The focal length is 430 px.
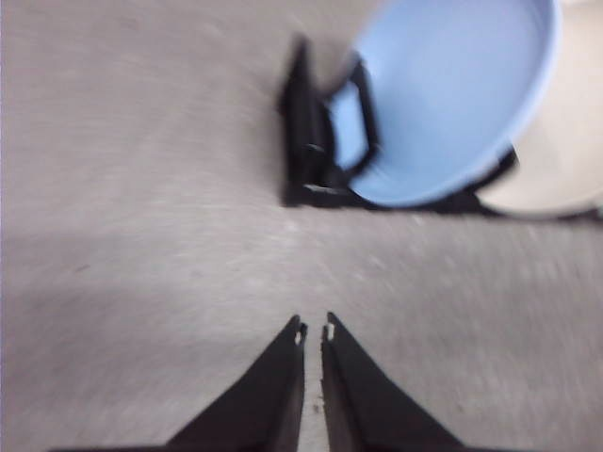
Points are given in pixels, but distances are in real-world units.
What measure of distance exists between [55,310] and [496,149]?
0.292 metres

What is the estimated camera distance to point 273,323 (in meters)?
0.308

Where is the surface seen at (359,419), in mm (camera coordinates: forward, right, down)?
(76, 8, 35)

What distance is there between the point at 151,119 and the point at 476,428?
0.353 meters

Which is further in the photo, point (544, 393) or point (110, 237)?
point (544, 393)

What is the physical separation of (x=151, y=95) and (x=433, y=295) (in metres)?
0.298

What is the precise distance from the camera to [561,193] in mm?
358

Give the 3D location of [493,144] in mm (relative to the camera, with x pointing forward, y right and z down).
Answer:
(265, 111, -50)

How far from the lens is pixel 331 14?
515mm

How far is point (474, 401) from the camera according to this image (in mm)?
323

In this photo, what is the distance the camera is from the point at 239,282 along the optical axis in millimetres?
316

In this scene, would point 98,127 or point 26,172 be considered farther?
point 98,127

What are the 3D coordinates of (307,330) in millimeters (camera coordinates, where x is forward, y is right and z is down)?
(314, -5, 77)

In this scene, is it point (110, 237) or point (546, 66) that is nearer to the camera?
point (546, 66)

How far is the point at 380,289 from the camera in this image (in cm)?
34.8

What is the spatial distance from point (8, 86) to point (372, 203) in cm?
30.9

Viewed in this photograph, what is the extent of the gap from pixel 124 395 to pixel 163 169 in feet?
0.553

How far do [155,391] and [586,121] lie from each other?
39.6 cm

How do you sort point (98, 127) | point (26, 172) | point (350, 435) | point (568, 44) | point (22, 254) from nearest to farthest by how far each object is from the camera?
point (350, 435), point (22, 254), point (26, 172), point (98, 127), point (568, 44)

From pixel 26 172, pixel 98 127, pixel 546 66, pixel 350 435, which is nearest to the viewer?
pixel 350 435

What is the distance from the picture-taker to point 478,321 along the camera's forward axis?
359mm

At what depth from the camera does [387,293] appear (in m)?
0.348

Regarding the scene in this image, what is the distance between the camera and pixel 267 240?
34.0cm
